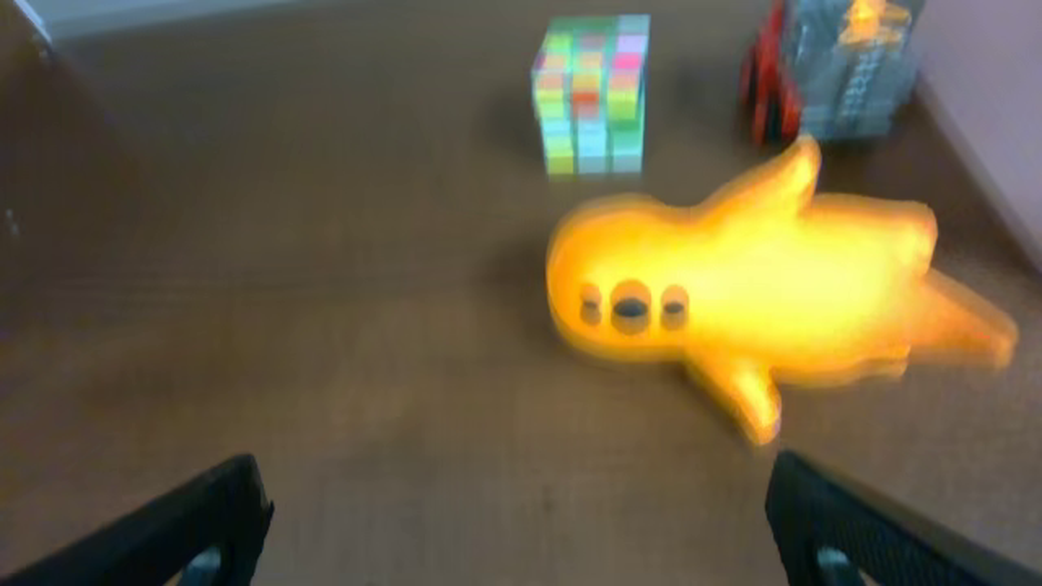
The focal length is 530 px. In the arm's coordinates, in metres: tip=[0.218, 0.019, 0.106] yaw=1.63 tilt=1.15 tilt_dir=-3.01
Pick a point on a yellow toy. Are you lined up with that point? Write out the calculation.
Yellow toy: pixel (766, 293)
Spot straight below the gripper: below the image
Gap right in the image ≈ 0.076 m
Gap up in the image ≈ 0.083 m
Image right, in the arm's axes = (cos(yaw), sin(yaw)) = (cos(1.63), sin(1.63)) = (-0.059, 0.998)
Image up, in the arm's axes = (-sin(yaw), cos(yaw)) = (-0.998, -0.059)
Move = gap right × image right + gap up × image up = 0.076 × (-0.059, 0.998) + 0.083 × (-0.998, -0.059) = (-0.087, 0.071) m
Goal = tip + move = (0.218, 0.019) + (-0.087, 0.071) = (0.131, 0.090) m
Distance to move = √((-0.087)² + 0.071²) = 0.112 m
Lined up (within 0.02 m)? 0.112 ≥ 0.02, so no
